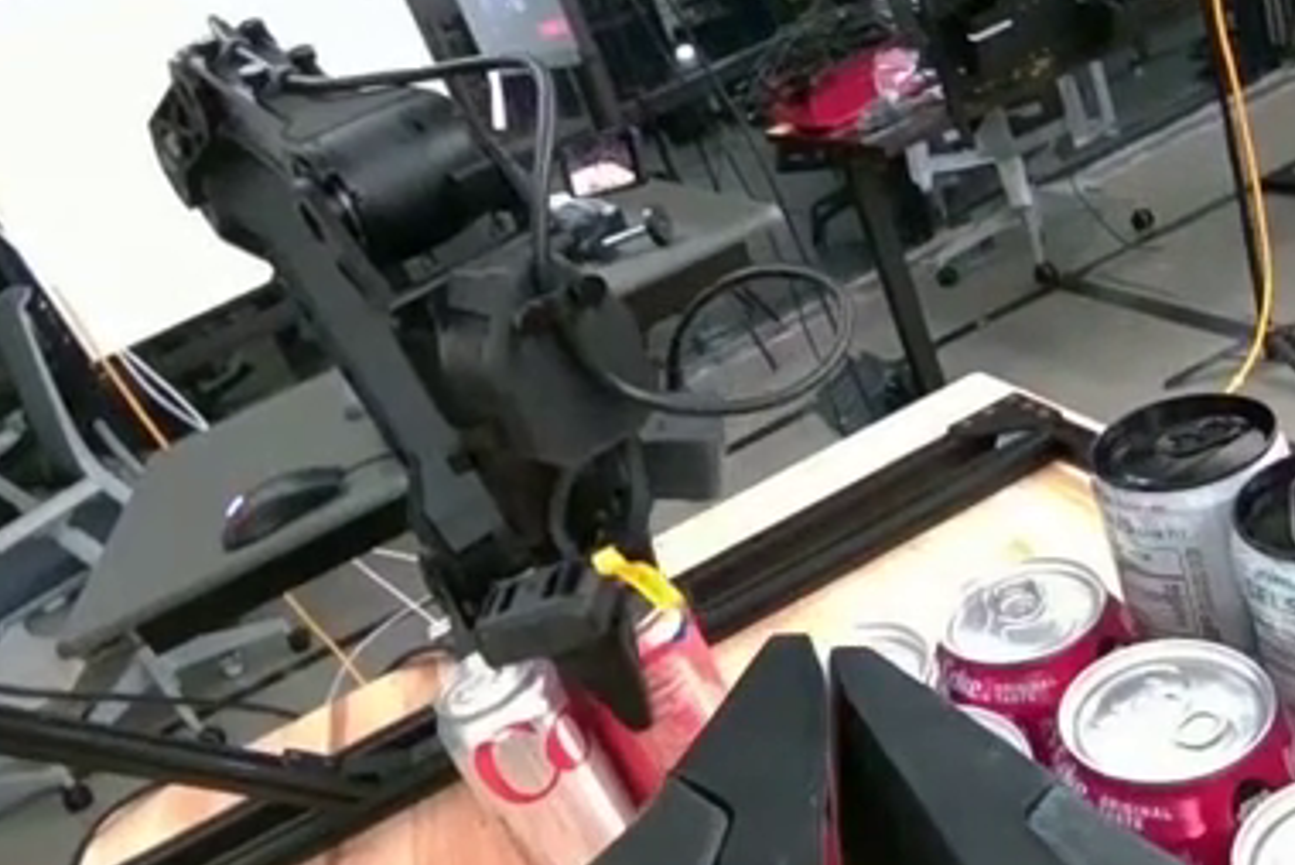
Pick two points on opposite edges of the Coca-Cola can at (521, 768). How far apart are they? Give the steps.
Real span ~ 5.7 cm
Endpoints: (477, 795), (583, 732)
Apparent span = sqrt((583 - 477)**2 + (795 - 732)**2) = 123 px
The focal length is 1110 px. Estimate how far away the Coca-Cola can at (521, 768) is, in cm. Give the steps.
Distance = focal length * real span / apparent span = 1110 * 5.7 / 123 = 51.4 cm
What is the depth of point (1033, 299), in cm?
338.4
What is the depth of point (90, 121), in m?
2.936
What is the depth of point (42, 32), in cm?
285.7
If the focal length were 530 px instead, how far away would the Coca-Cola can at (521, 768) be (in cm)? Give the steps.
Distance = focal length * real span / apparent span = 530 * 5.7 / 123 = 24.6 cm
